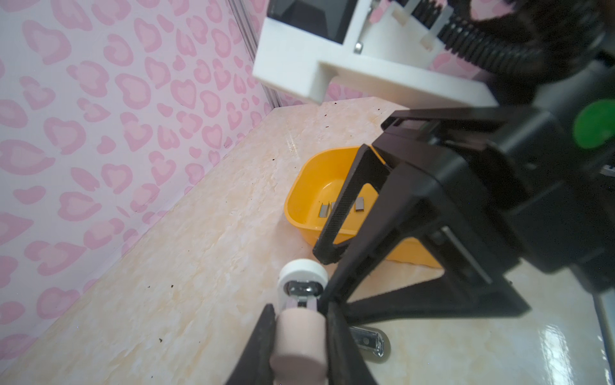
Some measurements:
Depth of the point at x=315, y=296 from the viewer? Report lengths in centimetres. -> 10.3
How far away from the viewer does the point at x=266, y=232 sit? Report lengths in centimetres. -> 38.8
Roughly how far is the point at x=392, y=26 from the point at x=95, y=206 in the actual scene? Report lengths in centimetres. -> 62.7
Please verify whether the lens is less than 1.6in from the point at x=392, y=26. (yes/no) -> No
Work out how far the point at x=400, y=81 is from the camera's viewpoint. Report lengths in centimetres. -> 7.9
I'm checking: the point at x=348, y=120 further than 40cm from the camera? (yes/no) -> Yes
